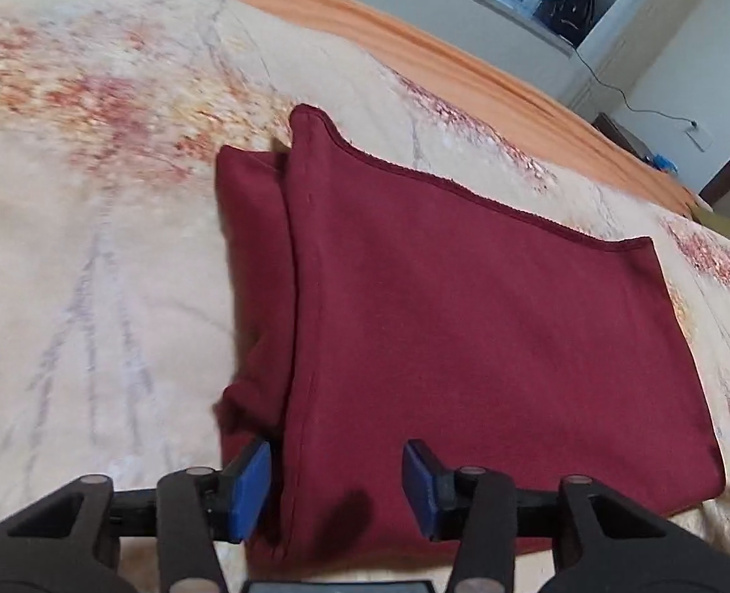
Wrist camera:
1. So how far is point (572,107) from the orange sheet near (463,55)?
In the real scene, point (572,107) and the orange sheet near (463,55) are separated by 165.3cm, point to point.
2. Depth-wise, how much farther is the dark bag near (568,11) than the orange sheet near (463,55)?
Measured from the camera, the dark bag near (568,11) sits behind the orange sheet near (463,55) by 125.9cm.
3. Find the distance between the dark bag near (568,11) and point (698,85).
The straight-line distance between the dark bag near (568,11) and point (698,85) is 92.8cm.
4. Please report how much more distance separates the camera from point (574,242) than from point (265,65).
From the viewpoint, point (574,242) is farther than point (265,65) by approximately 8.9cm.
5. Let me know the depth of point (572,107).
Point (572,107) has a depth from the camera of 244.6cm.
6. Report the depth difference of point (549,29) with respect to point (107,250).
Subtracting the depth of point (107,250) from that of point (549,29) gives 223.0cm.
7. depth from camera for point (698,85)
Point (698,85) lies at roughly 193.4cm from the camera.
